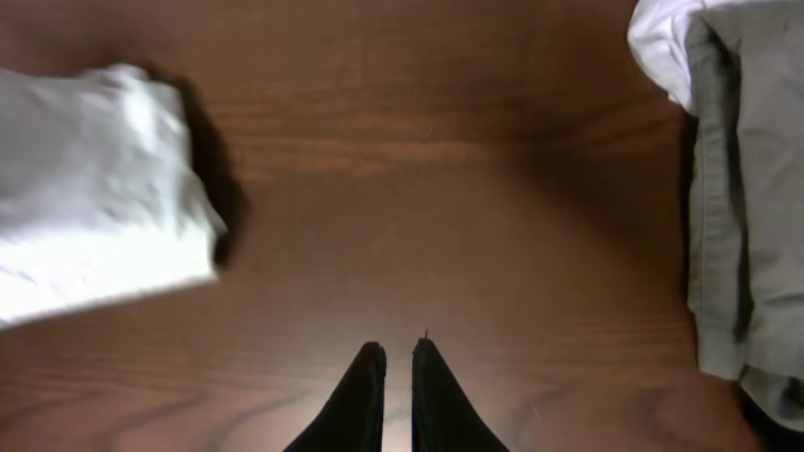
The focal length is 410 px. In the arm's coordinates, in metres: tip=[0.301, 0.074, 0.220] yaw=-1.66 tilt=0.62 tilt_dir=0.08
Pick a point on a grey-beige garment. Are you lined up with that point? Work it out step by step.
Grey-beige garment: at (746, 37)
Where the gripper would land if lowered straight down: (435, 321)
Offset right in the picture ≈ 0.209 m
Offset up in the picture ≈ 0.187 m
Picture right, in the arm's axes = (cos(yaw), sin(yaw)) = (cos(-1.66), sin(-1.66)) = (-0.089, -0.996)
Picture up, in the arm's axes = (-sin(yaw), cos(yaw)) = (0.996, -0.089)
Move = offset right × picture right + offset up × picture up = 0.209 × (-0.089, -0.996) + 0.187 × (0.996, -0.089) = (0.168, -0.225) m
Goal = tip + move = (0.301, 0.074) + (0.168, -0.225) = (0.469, -0.151) m
Length of the move = √(0.168² + (-0.225)²) = 0.281 m
Lined up (within 0.02 m)? 0.281 ≥ 0.02, so no
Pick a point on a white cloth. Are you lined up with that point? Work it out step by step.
White cloth: at (113, 225)
Where the gripper would land if lowered straight down: (435, 321)
Offset right in the picture ≈ -0.222 m
Offset up in the picture ≈ 0.068 m
Picture right, in the arm's axes = (cos(yaw), sin(yaw)) = (cos(-1.66), sin(-1.66)) = (-0.089, -0.996)
Picture up, in the arm's axes = (-sin(yaw), cos(yaw)) = (0.996, -0.089)
Move = offset right × picture right + offset up × picture up = -0.222 × (-0.089, -0.996) + 0.068 × (0.996, -0.089) = (0.087, 0.215) m
Goal = tip + move = (0.301, 0.074) + (0.087, 0.215) = (0.388, 0.289) m
Length of the move = √(0.087² + 0.215²) = 0.232 m
Lined up (within 0.02 m)? 0.232 ≥ 0.02, so no
